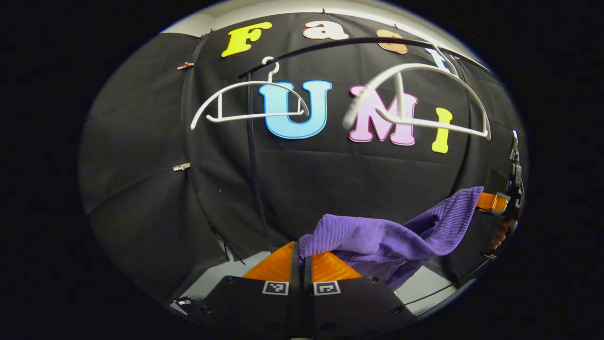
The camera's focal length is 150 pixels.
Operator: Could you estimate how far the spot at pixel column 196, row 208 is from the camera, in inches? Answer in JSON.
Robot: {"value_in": 31.1}
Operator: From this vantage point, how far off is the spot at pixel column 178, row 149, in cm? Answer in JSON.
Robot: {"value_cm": 63.4}
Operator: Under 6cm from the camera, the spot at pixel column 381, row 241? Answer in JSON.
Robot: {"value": false}
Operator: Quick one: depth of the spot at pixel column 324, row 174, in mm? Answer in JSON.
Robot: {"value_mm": 695}
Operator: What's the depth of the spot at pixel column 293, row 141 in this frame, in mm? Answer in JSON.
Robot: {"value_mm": 660}
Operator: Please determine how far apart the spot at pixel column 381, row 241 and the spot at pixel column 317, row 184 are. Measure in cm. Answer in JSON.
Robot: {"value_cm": 59.5}
